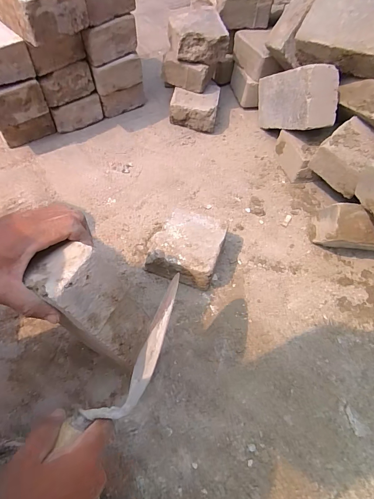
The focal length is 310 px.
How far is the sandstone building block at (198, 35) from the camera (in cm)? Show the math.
Opposite edges: (167, 35), (229, 35)
True size ≈ 13.1 cm
Apparent size = 229 - 167 = 62 px
Distance from the camera = focal length * true size / apparent size = 310 * 13.1 / 62 = 65.5 cm
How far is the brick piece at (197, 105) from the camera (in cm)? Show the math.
Opposite edges: (169, 108), (217, 108)
True size ≈ 11.3 cm
Apparent size = 217 - 169 = 48 px
Distance from the camera = focal length * true size / apparent size = 310 * 11.3 / 48 = 73.0 cm
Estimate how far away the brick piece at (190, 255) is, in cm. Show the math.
Opposite edges: (148, 240), (217, 262)
True size ≈ 12.1 cm
Apparent size = sqrt((217 - 148)^2 + (262 - 240)^2) = 72 px
Distance from the camera = focal length * true size / apparent size = 310 * 12.1 / 72 = 52.1 cm
